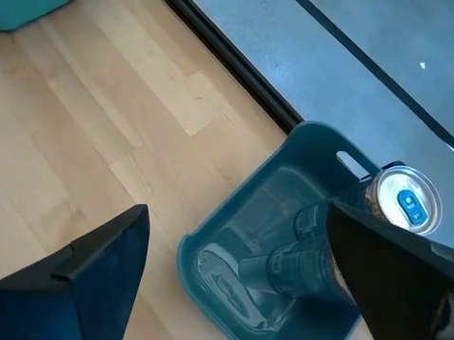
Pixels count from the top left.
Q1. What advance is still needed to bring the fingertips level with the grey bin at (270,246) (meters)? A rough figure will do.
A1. 0.18 m.

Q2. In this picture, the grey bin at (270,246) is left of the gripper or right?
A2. Right.

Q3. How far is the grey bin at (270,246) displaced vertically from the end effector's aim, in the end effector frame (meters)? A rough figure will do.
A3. Down: 0.14 m.

